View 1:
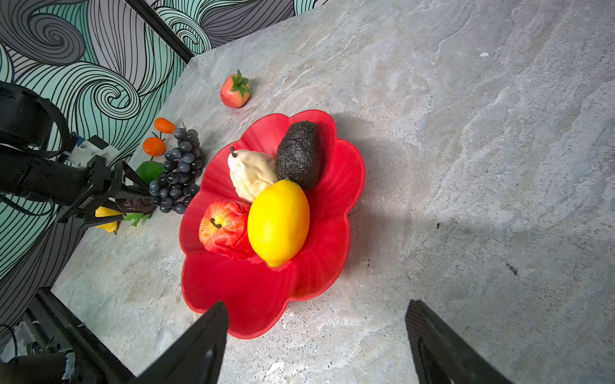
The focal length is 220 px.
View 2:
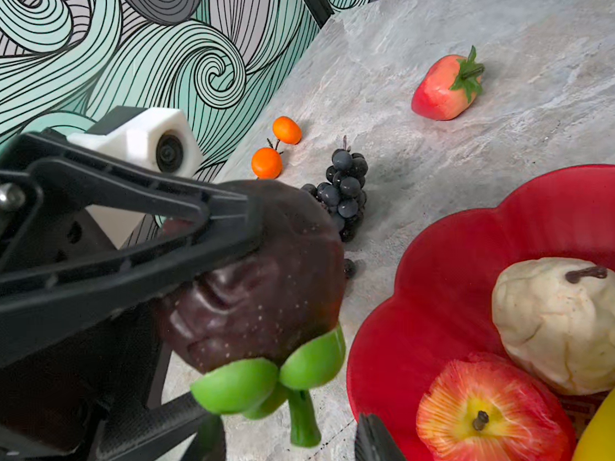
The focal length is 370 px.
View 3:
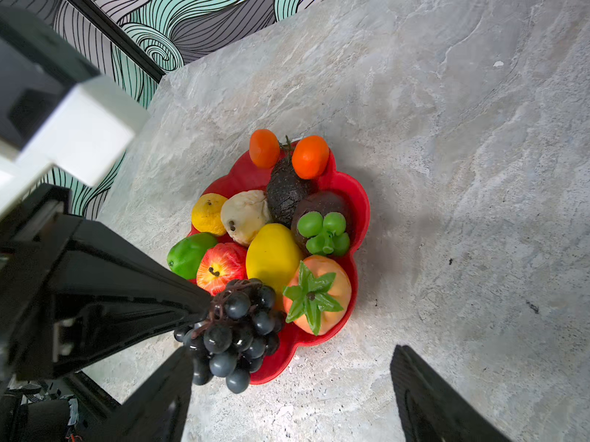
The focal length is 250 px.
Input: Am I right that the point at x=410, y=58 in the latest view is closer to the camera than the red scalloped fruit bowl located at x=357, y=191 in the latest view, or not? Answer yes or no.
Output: No.
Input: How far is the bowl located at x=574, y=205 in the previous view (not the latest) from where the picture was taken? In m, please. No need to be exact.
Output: 0.25 m.
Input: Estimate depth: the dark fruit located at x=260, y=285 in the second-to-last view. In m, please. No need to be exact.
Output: 0.09 m.
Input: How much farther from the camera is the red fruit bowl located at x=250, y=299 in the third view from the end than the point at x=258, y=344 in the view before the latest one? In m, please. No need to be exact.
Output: 0.14 m.
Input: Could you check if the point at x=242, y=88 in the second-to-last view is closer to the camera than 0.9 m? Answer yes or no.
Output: Yes.
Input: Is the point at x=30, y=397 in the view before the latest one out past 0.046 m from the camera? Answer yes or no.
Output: Yes.
